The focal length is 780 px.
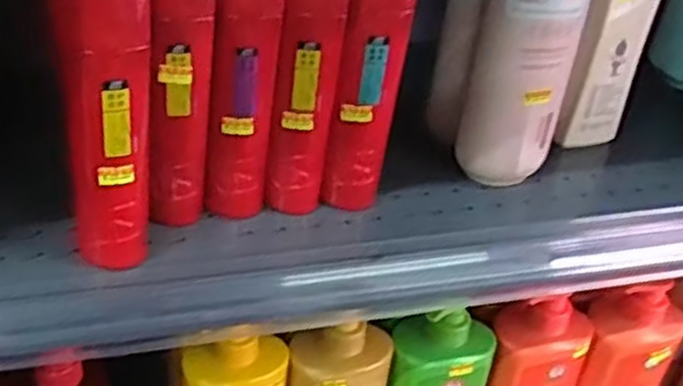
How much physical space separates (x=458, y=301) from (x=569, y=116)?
18.9cm

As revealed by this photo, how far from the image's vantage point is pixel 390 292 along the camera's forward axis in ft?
2.000

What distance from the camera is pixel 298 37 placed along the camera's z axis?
20.53 inches

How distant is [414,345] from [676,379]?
0.349 metres

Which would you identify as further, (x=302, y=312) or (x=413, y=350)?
(x=413, y=350)

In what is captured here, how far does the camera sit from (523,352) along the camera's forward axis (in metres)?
0.707

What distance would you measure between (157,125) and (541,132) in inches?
11.82

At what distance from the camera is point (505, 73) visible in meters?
0.597

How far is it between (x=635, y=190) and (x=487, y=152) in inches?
5.16

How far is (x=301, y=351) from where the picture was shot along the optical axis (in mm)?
655

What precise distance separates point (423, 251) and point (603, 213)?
156mm

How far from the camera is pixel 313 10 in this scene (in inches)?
20.25

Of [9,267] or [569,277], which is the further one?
[569,277]

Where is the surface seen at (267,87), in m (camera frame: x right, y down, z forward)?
(-0.050, -0.071, 0.522)

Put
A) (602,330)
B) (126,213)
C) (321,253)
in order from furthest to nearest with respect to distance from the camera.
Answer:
(602,330), (321,253), (126,213)

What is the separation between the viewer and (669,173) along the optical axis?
70.4 cm

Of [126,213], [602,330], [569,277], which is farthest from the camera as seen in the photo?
[602,330]

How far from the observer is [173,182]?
0.546 metres

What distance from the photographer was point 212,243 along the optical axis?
0.566 meters

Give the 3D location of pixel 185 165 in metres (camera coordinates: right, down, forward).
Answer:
(-0.110, -0.019, 0.542)

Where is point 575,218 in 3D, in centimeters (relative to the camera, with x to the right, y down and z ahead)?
(18.3, 1.9, 65.2)

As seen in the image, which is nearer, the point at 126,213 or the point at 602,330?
the point at 126,213

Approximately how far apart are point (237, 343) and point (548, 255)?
25.7 cm
